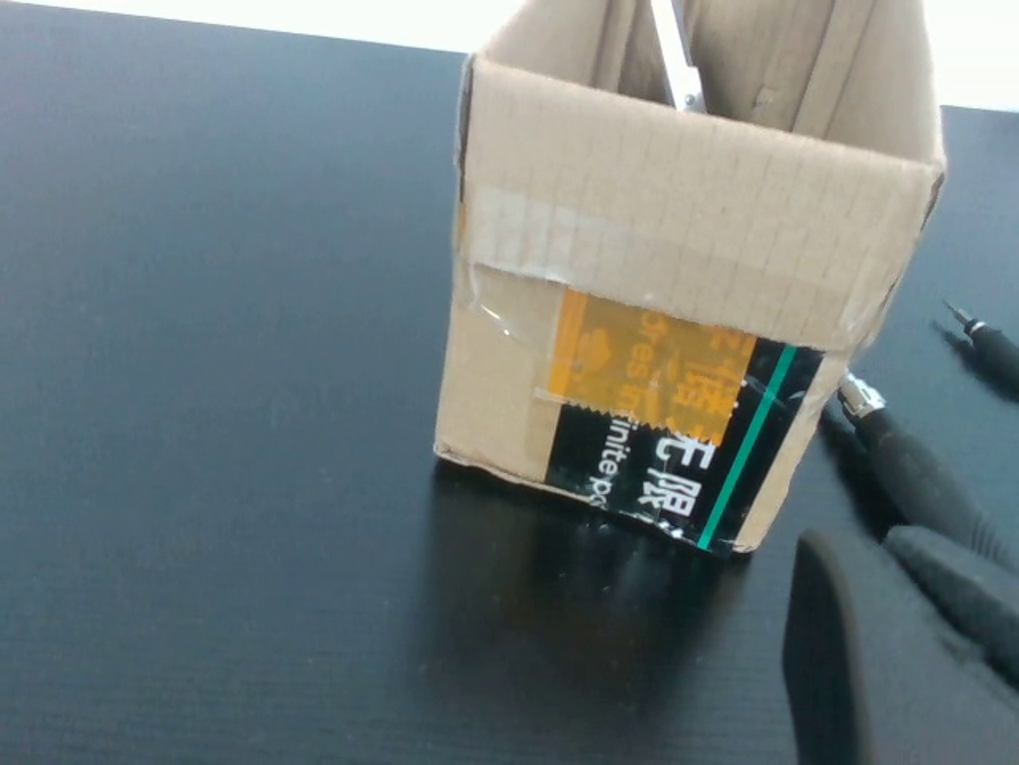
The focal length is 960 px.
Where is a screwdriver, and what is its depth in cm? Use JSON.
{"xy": [932, 501], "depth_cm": 29.7}
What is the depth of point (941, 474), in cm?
30.1
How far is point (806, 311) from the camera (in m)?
0.227
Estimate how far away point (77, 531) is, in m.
0.268
